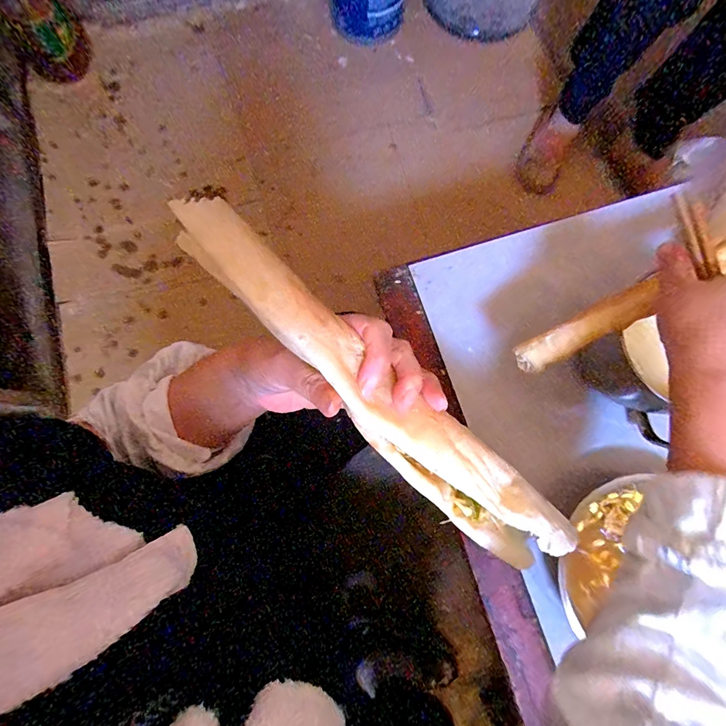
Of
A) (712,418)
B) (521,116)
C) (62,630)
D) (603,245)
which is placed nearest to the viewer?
(62,630)

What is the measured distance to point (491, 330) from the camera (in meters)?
0.44

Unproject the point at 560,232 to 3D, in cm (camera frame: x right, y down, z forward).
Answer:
(25.1, -16.6, 47.4)

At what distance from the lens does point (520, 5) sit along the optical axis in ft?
4.16

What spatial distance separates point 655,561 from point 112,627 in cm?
27.5

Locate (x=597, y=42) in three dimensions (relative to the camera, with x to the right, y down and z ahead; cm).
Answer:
(61.5, -84.0, 97.7)

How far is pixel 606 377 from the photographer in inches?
16.56

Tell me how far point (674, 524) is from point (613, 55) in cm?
127.4

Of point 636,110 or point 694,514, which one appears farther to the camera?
point 636,110

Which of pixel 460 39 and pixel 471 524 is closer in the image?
pixel 471 524

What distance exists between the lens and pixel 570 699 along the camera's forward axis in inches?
7.58

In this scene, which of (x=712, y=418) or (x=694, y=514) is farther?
(x=712, y=418)

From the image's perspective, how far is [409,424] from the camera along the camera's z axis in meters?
0.22

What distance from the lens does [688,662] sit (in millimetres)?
169

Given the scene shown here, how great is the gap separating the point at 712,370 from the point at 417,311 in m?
0.28

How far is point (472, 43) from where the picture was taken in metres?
1.29

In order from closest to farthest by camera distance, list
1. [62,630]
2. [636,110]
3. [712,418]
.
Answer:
[62,630] → [712,418] → [636,110]

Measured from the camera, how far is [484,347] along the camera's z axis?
0.44 meters

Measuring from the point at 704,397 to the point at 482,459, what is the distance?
0.13 metres

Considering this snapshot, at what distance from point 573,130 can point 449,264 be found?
0.96 m

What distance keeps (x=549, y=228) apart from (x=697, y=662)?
0.44 metres

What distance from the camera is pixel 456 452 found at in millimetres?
228

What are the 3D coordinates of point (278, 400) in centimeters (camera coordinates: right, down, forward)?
(-6.4, 2.9, 28.5)
